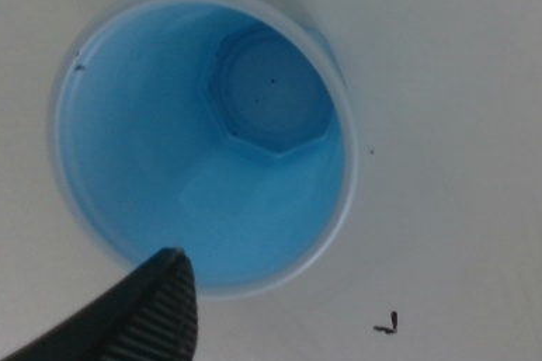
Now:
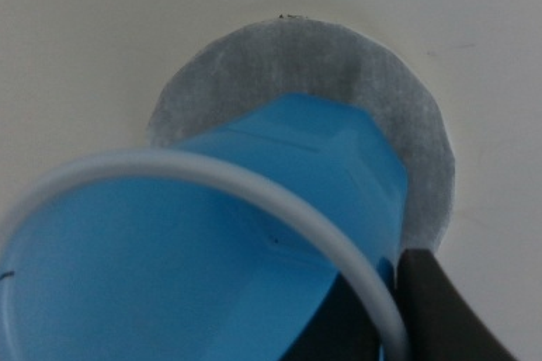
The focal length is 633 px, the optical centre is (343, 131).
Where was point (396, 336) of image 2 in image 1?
on the gripper
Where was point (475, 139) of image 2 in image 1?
out of view
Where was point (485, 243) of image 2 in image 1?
out of view
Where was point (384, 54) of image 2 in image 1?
out of view
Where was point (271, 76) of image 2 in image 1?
out of view
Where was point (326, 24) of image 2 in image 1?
out of view
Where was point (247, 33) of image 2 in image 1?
out of view
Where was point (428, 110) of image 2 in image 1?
out of view
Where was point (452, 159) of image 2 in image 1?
out of view
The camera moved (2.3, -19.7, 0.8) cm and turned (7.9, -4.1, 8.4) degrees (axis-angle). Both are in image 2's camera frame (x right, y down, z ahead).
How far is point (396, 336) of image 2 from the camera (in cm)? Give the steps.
Match in image 1: it moves with the camera, so can't triangulate
Estimated depth ≈ 9.4 cm
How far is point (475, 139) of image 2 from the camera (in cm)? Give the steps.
Match in image 1: out of view, so can't triangulate
Estimated depth ≈ 17.6 cm
